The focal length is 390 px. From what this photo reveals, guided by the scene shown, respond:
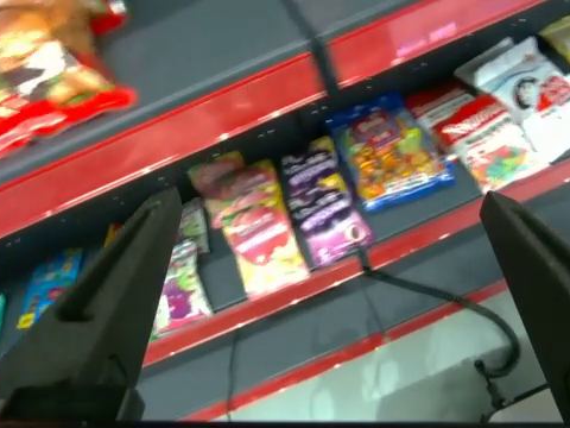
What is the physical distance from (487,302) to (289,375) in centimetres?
55.4

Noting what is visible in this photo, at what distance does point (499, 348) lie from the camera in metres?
0.96

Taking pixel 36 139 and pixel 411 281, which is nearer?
pixel 36 139

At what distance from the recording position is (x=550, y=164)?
65.1 centimetres

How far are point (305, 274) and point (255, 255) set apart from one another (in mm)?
94

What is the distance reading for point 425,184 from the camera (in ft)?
2.16

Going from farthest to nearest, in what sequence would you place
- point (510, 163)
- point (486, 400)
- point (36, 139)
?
point (486, 400)
point (510, 163)
point (36, 139)

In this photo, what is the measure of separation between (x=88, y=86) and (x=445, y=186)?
0.56 meters

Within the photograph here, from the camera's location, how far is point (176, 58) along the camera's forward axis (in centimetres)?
36.1

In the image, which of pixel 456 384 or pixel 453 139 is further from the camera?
pixel 456 384

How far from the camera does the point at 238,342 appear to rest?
3.369 feet

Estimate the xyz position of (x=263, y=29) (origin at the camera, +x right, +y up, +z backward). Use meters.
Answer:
(-0.019, 0.164, -0.350)

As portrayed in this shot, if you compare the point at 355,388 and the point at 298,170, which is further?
the point at 355,388

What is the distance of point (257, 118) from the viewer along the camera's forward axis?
0.34 metres

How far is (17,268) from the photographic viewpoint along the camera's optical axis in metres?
0.85

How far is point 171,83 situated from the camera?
34.1 cm

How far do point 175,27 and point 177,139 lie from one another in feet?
0.44

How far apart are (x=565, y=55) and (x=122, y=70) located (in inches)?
32.30

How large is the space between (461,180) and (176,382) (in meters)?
0.85

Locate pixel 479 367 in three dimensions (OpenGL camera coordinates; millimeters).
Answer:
(486, -386, -939)

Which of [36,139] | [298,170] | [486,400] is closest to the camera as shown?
[36,139]

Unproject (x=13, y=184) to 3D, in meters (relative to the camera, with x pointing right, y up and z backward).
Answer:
(-0.226, 0.024, -0.335)

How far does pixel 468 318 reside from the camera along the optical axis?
1.00 meters
